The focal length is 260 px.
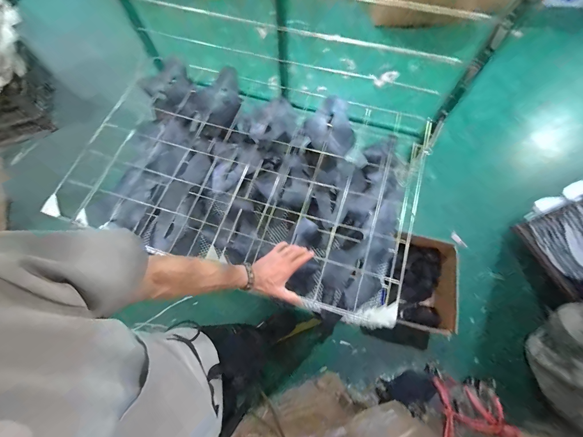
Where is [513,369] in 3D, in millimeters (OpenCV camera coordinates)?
(1126, 767, 1314)

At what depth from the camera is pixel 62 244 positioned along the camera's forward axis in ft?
0.740

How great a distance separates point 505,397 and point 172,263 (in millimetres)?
1718

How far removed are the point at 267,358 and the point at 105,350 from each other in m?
1.229

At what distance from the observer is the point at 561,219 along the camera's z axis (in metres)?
1.293

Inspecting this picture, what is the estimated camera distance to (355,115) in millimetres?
847

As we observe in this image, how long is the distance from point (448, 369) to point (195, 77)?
1.893 metres

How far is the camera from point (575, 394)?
1.093m

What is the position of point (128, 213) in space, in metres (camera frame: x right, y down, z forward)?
(-0.526, -0.015, 0.838)

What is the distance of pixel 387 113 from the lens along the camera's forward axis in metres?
0.838

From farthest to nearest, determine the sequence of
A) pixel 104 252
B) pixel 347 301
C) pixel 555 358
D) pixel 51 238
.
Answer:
pixel 555 358 → pixel 347 301 → pixel 104 252 → pixel 51 238

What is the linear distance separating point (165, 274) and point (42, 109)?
2198 millimetres

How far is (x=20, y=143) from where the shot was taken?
73.53 inches

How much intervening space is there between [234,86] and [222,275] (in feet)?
2.364

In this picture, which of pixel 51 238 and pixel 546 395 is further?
pixel 546 395

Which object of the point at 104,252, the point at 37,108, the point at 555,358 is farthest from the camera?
the point at 37,108

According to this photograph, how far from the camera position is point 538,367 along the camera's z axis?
1227mm

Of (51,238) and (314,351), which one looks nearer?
(51,238)

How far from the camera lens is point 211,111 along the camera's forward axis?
861 mm

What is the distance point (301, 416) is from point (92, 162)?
1.366m

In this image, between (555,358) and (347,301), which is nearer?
(347,301)

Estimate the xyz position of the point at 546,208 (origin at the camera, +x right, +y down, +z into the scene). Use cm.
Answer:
(135.8, -5.1, 137.8)

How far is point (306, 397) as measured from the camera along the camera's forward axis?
49.10 inches
